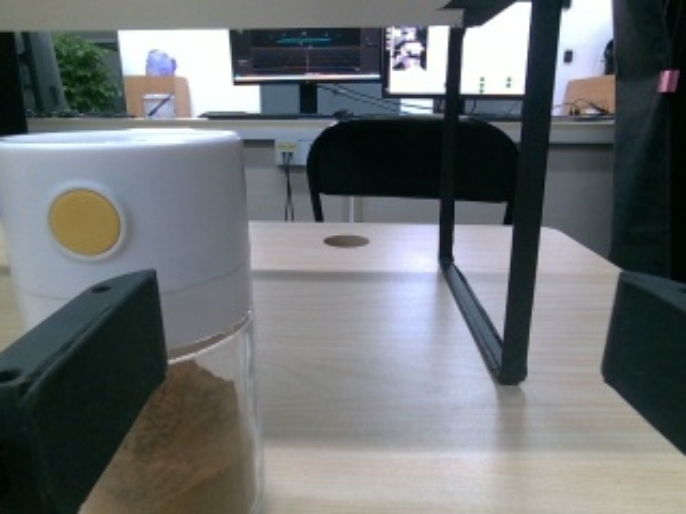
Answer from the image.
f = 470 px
[request] Estimate the true distance between the spot at pixel (609,31) and the spot at pixel (194,76). Measure in cm. Leave out the unit.
[reply] 389.8
[request] Which is closer to where the photo was taken from, the spot at pixel (631,463) or the spot at pixel (609,31)?
[reply] spot at pixel (631,463)
[request] does the camera sit more than 73 centimeters from the spot at pixel (539,315)
[reply] No.
[request] Does the camera see the spot at pixel (194,76) from a shorter distance than the spot at pixel (431,416)?
[reply] No.
